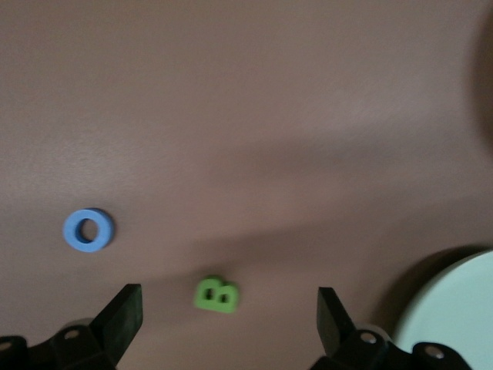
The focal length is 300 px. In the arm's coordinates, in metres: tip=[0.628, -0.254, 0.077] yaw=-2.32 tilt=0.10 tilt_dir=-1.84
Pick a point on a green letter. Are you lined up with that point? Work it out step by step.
Green letter: pixel (216, 294)
Going straight down, the gripper lands at: (227, 260)
Offset right in the picture ≈ -0.011 m
Offset up in the picture ≈ -0.025 m
Picture right, in the arm's axes = (cos(yaw), sin(yaw)) = (cos(-2.32), sin(-2.32)) = (-0.681, -0.732)
Picture up, in the arm's axes = (-sin(yaw), cos(yaw)) = (0.732, -0.681)
Move = offset right × picture right + offset up × picture up = -0.011 × (-0.681, -0.732) + (-0.025) × (0.732, -0.681) = (-0.011, 0.025) m
New position = tip + move = (0.628, -0.254) + (-0.011, 0.025) = (0.617, -0.229) m
Length of the move = √((-0.011)² + 0.025²) = 0.027 m
Lined up (within 0.02 m)? 0.027 ≥ 0.02, so no
